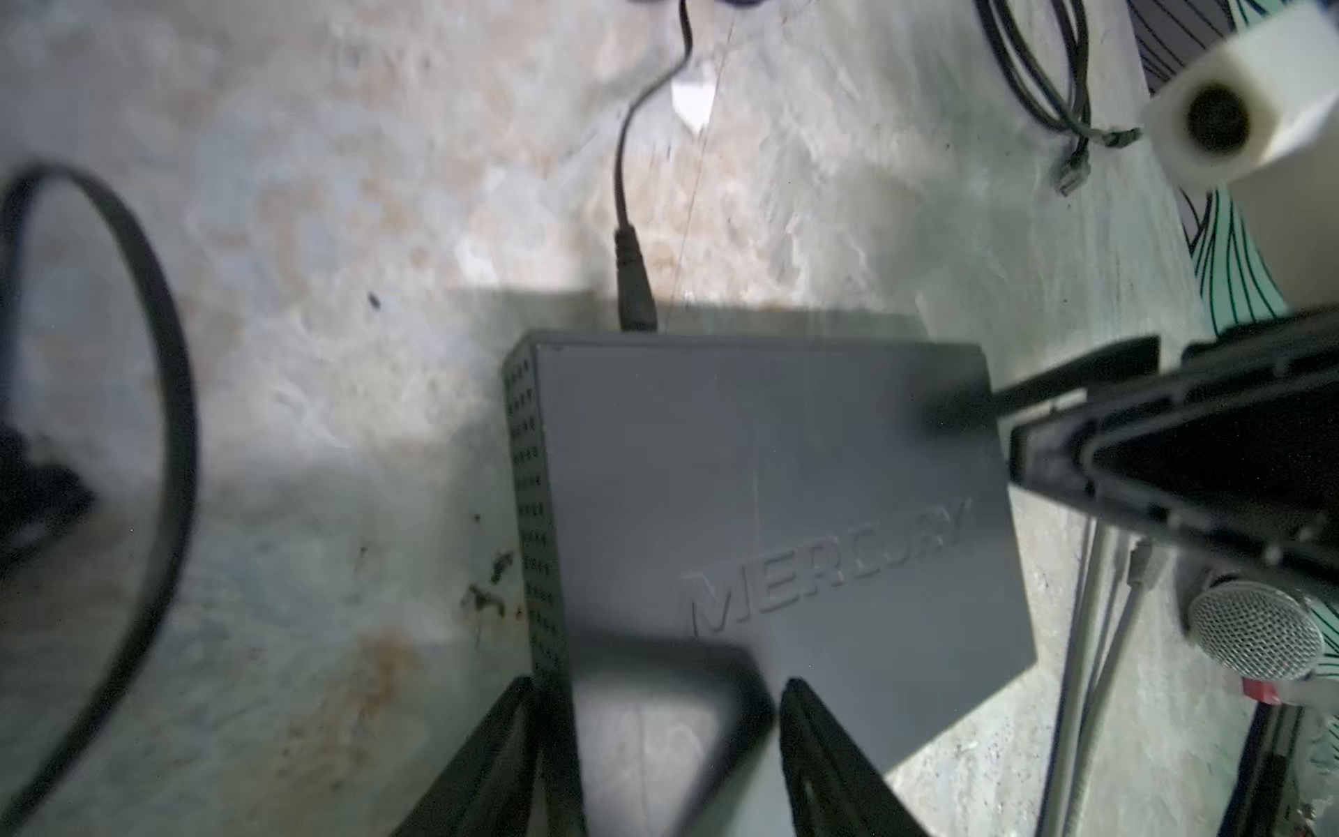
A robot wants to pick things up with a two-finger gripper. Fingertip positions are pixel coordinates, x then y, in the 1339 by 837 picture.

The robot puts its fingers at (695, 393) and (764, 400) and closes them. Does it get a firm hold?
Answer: No

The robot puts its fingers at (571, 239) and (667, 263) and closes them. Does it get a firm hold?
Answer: Yes

